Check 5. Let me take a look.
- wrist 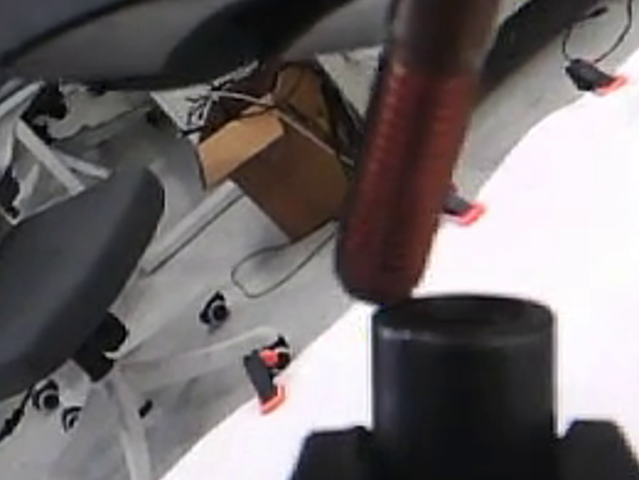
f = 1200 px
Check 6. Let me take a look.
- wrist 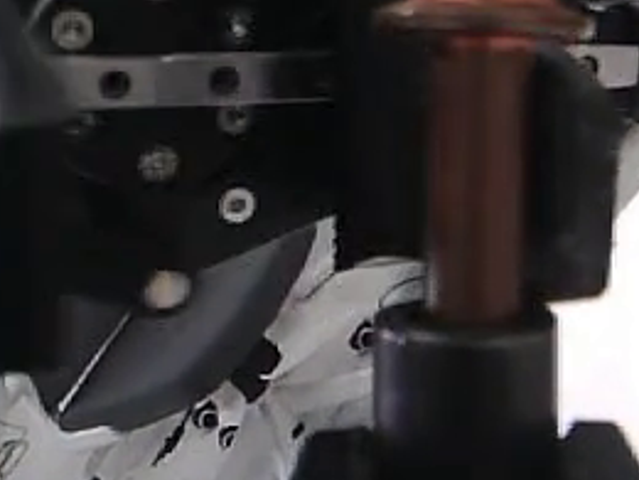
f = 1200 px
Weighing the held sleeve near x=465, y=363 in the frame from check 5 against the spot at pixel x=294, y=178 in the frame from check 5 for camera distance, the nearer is the held sleeve near x=465, y=363 in the frame from check 5.
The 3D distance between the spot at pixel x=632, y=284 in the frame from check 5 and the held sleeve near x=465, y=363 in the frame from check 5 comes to 52 centimetres.
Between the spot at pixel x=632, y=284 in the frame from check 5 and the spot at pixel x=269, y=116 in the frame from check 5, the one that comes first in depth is the spot at pixel x=632, y=284 in the frame from check 5.
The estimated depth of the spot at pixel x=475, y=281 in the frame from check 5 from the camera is 70 centimetres.
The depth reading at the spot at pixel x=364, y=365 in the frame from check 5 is 71 centimetres.
